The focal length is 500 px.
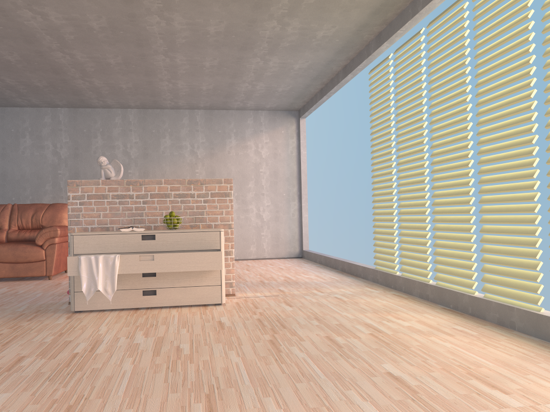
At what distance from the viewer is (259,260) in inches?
314

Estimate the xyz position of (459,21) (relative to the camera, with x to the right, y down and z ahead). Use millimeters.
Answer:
(1295, -1299, 3504)

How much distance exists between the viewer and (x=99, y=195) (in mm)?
4255

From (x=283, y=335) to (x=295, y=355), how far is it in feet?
1.41

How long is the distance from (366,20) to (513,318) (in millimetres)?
2895

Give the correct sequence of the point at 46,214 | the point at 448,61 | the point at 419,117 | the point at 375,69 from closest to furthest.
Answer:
the point at 448,61, the point at 419,117, the point at 375,69, the point at 46,214

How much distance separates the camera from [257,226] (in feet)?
26.8

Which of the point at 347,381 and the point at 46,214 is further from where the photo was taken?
the point at 46,214

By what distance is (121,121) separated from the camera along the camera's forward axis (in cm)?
784

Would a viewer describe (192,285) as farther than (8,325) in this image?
Yes

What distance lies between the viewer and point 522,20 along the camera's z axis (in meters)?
2.85

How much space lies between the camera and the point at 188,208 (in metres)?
4.39

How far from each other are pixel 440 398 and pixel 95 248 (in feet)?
9.20

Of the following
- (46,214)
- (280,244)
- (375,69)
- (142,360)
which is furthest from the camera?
(280,244)

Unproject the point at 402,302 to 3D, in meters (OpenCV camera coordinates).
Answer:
(1.01, 0.76, 3.95)

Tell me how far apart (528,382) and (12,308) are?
148 inches

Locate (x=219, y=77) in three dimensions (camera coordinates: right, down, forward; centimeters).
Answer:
(-70, -162, 623)

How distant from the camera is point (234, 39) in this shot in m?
4.92

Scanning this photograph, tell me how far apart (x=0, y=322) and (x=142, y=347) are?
1454 mm

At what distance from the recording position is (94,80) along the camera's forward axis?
6234 mm

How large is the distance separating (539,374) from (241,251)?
20.4 ft

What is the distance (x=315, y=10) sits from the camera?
14.1 ft

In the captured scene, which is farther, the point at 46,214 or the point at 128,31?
the point at 46,214
